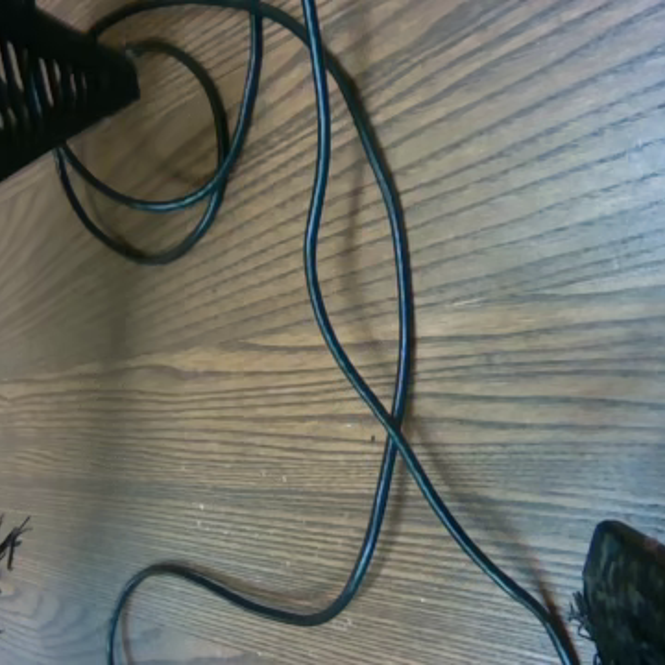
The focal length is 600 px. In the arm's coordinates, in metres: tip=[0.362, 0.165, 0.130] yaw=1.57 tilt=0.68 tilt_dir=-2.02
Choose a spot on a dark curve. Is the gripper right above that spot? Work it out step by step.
Dark curve: pixel (268, 612)
Where the gripper would land: (539, 382)
Offset right in the image ≈ -0.123 m
Offset up in the image ≈ -0.138 m
Image right, in the arm's axes = (cos(yaw), sin(yaw)) = (cos(1.57), sin(1.57)) = (0.001, 1.000)
Image up, in the arm's axes = (-sin(yaw), cos(yaw)) = (-1.000, 0.001)
Move = offset right · image right + offset up · image up = -0.123 · (0.001, 1.000) + (-0.138) · (-1.000, 0.001) = (0.138, -0.123) m
Target = tip + move = (0.362, 0.165) + (0.138, -0.123) = (0.500, 0.042) m
Distance to move = √(0.138² + (-0.123)²) = 0.185 m
Lined up (within 0.02 m)? 0.185 ≥ 0.02, so no
